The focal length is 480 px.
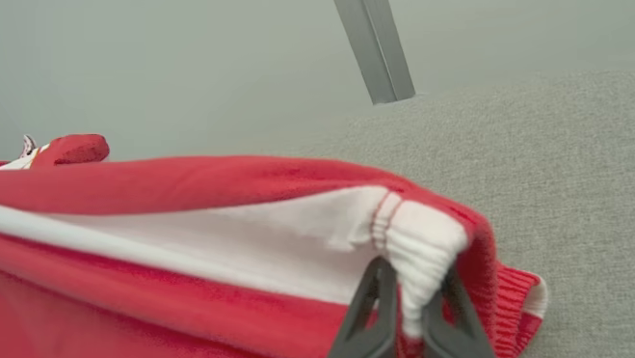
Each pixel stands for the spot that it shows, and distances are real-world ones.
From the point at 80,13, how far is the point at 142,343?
2.731 feet

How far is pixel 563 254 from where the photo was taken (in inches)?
7.46

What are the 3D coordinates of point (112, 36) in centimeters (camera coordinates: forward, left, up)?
(85.8, 33.0, 22.9)

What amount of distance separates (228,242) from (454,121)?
9.51 inches

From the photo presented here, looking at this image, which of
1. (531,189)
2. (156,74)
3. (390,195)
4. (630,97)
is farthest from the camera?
(156,74)

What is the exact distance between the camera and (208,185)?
126mm

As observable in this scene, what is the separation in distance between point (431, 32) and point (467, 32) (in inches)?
1.99

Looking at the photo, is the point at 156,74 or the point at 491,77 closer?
the point at 491,77

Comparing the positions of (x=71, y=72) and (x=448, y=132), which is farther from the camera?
(x=71, y=72)

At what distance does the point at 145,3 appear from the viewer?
2.626ft

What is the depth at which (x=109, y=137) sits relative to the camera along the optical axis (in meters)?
1.005

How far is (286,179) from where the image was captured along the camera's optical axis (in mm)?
112

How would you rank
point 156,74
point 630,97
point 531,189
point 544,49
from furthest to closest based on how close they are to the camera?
point 156,74
point 544,49
point 630,97
point 531,189

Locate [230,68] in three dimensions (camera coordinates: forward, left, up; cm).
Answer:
(81.9, 13.5, 17.4)

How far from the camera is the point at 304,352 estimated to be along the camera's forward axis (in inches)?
4.38

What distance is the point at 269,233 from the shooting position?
11.8 cm

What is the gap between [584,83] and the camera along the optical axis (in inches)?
12.23

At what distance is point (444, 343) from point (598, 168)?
19.6 centimetres

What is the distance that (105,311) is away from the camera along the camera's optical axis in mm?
160

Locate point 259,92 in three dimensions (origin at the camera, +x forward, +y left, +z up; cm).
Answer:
(82.4, 9.1, 14.0)

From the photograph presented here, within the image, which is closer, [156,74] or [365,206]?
[365,206]

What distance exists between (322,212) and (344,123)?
29.9cm

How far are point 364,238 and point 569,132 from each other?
0.213 metres
